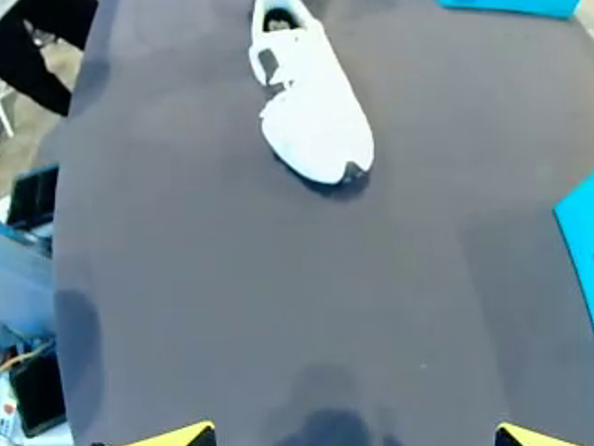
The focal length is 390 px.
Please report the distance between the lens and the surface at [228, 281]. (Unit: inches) About 16.1 inches
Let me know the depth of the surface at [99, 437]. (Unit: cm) About 35.2 centimeters
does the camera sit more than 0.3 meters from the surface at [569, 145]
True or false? True
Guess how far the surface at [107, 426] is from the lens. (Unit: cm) About 35.6 centimeters
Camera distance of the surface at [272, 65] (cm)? About 47.8 centimeters
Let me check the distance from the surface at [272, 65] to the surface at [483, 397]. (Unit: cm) About 47.1 centimeters
